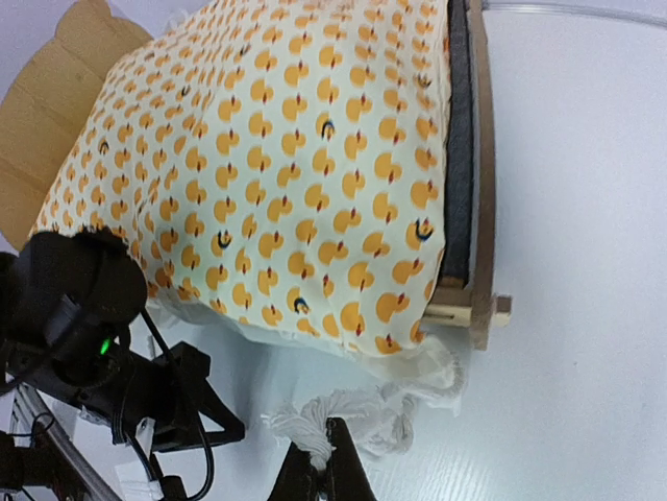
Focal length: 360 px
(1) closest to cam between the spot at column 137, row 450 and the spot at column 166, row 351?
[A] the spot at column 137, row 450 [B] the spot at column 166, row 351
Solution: [A]
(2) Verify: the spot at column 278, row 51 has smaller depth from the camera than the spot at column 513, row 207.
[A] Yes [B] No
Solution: [A]
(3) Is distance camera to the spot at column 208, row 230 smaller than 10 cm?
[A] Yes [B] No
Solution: [B]
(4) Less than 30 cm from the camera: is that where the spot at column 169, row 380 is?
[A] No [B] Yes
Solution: [B]
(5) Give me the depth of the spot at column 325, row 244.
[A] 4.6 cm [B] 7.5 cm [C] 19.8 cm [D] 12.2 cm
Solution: [C]
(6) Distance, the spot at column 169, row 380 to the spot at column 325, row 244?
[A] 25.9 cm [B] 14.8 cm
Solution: [B]
